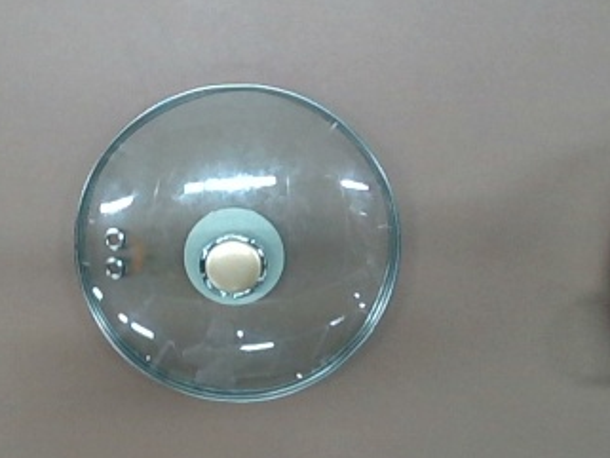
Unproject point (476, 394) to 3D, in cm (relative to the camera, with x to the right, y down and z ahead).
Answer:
(12.8, 12.6, 58.6)

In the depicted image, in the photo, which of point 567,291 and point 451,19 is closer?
point 451,19

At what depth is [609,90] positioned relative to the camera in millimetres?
551

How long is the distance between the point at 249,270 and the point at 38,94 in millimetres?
198

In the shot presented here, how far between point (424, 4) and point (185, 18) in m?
0.17

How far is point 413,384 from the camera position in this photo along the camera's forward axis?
22.82 inches

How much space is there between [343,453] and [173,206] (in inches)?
9.21

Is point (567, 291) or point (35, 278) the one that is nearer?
point (35, 278)

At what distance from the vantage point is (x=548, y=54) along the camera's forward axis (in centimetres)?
54.2

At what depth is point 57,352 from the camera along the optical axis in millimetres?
547

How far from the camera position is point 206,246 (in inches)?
20.46

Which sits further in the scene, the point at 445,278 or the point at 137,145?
the point at 445,278

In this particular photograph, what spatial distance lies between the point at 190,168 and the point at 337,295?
145mm

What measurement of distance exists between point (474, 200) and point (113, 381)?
0.30 m

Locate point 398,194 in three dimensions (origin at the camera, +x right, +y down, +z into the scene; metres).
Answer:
(0.066, -0.025, 0.551)

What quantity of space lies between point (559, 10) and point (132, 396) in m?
0.42

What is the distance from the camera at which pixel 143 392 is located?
56.0 centimetres

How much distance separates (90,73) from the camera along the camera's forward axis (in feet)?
1.67

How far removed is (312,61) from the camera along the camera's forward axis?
0.53 m

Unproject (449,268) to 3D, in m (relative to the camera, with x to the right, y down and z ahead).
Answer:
(0.105, 0.029, 0.565)

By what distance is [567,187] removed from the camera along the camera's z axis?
56.2 cm
